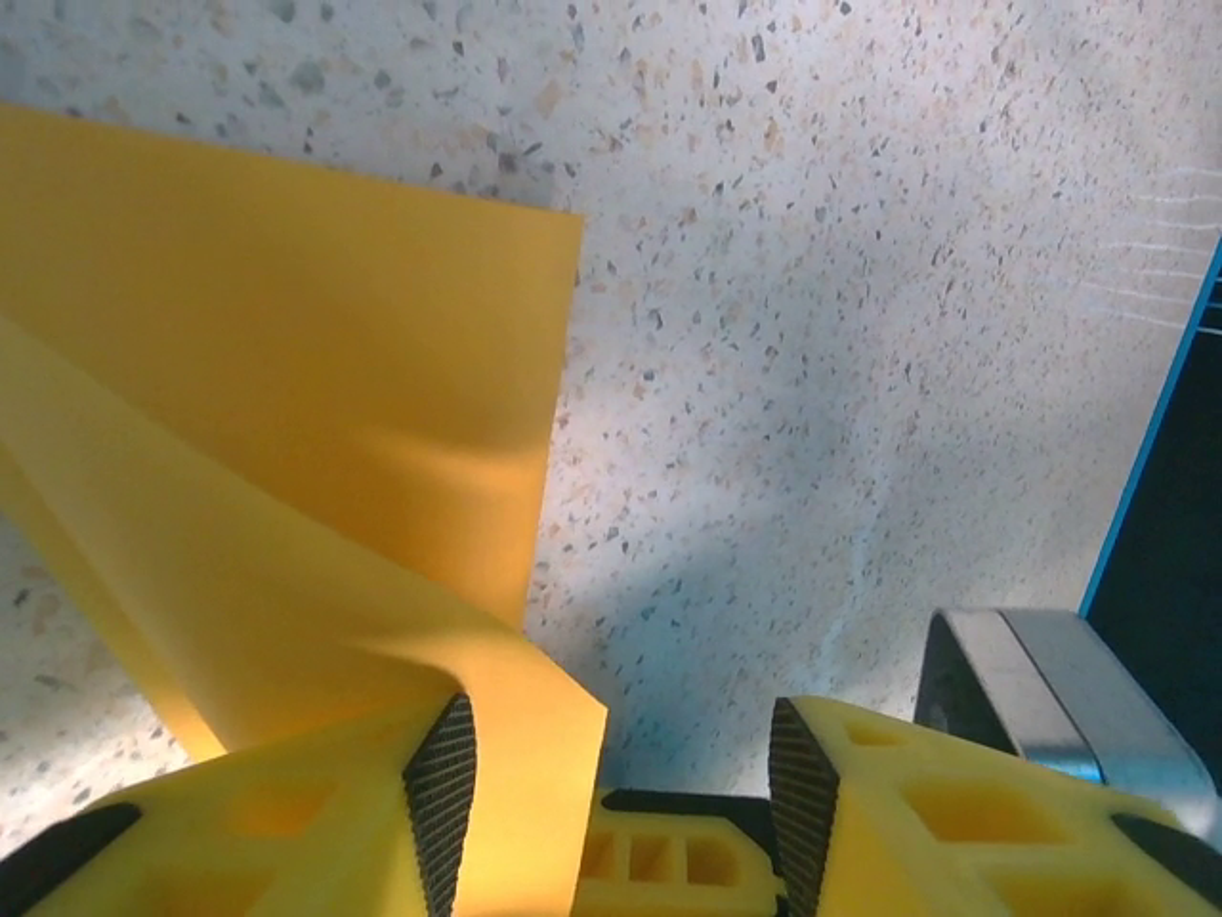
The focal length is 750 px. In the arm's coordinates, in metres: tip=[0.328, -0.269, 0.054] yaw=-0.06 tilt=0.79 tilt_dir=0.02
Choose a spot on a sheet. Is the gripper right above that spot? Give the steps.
Sheet: pixel (287, 383)
Spot straight below the gripper: (573, 695)
Offset right in the image ≈ -0.020 m
Offset up in the image ≈ 0.042 m
Image right, in the arm's axes = (cos(yaw), sin(yaw)) = (cos(-0.06), sin(-0.06)) = (0.998, -0.060)
Image up, in the arm's axes = (-sin(yaw), cos(yaw)) = (0.060, 0.998)
Move = offset right × image right + offset up × image up = -0.020 × (0.998, -0.060) + 0.042 × (0.060, 0.998) = (-0.017, 0.043) m
New position = tip + move = (0.328, -0.269) + (-0.017, 0.043) = (0.311, -0.226) m
Distance to move = √((-0.017)² + 0.043²) = 0.046 m
Lined up (within 0.02 m)? 0.046 ≥ 0.02, so no
